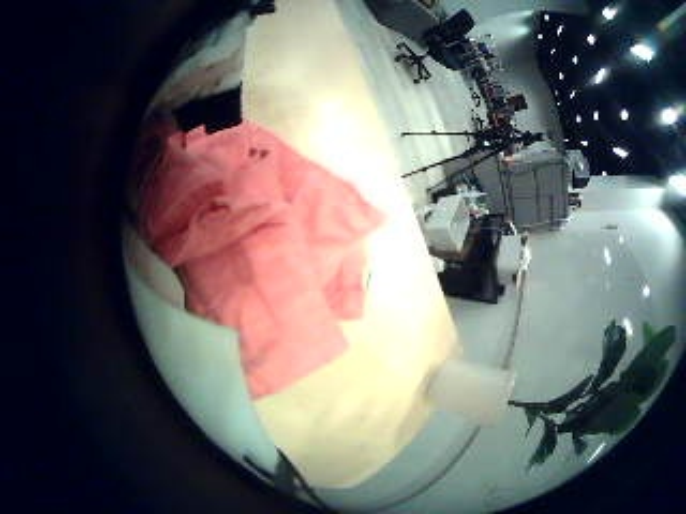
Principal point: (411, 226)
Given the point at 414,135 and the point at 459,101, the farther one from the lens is the point at 459,101.
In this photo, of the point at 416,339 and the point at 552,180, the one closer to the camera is the point at 416,339.
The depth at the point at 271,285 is 0.3 ft.
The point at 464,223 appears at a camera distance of 4.7 ft.
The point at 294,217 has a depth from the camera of 0.4 ft.
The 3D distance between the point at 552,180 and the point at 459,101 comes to 9.4 ft.
